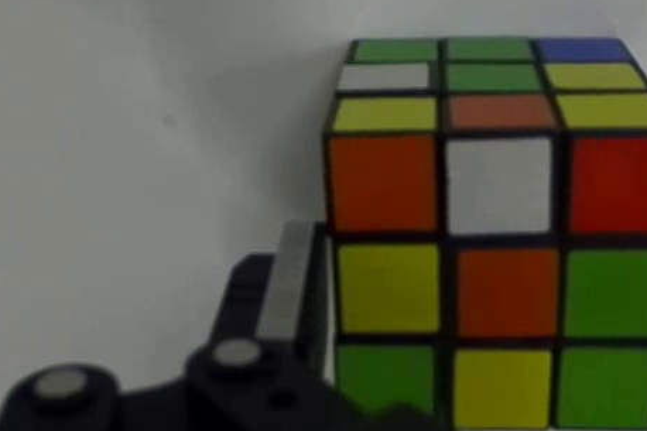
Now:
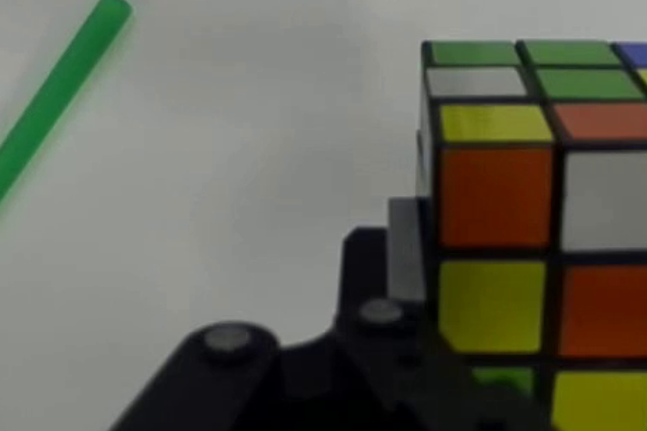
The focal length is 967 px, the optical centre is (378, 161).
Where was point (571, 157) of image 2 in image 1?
moved
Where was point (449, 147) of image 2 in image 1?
moved
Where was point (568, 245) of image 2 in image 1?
moved
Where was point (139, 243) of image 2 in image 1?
out of view
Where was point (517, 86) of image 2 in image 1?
moved
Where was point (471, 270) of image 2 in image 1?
moved
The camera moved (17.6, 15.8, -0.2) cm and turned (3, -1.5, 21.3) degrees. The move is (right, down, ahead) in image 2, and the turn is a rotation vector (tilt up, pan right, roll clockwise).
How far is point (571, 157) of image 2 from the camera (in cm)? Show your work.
In image 1: it moved, so can't triangulate
Depth by eye ≈ 13.9 cm
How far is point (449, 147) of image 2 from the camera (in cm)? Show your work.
In image 1: it moved, so can't triangulate
Depth by eye ≈ 13.9 cm
